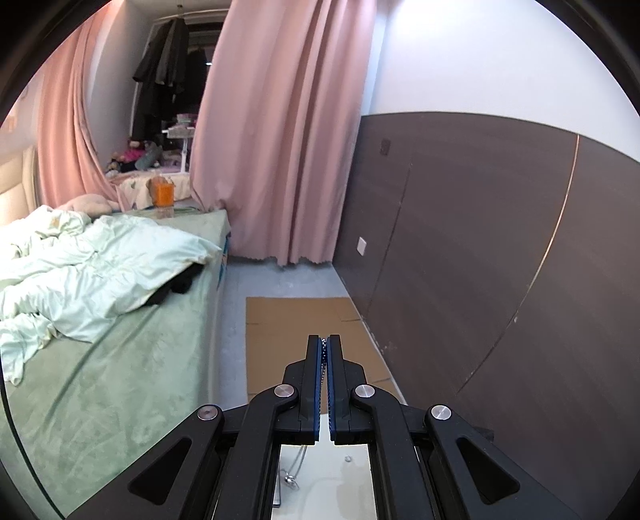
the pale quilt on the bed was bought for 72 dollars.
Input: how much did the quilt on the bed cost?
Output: 72 dollars
Input: Looking at this photo, what's the depth of the dark wall panel seen at <481, 241>? Give it in mm. Number only.
Output: 645
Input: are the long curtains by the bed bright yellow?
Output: no, the curtains are pink.
Input: Please tell me the depth of the white table seen at <331, 480> as seen from the camera. Give it in mm. Number only.
Output: 333
Input: Depth to pixel <421, 237>, please. Give it in mm. Number only.
Output: 931
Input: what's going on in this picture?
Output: a gripper is pointed into a bedroom with a green-covered bed and a rumpled pale quilt, long curtains, a flat piece of cardboard on the floor and a dark lower wall on the right.
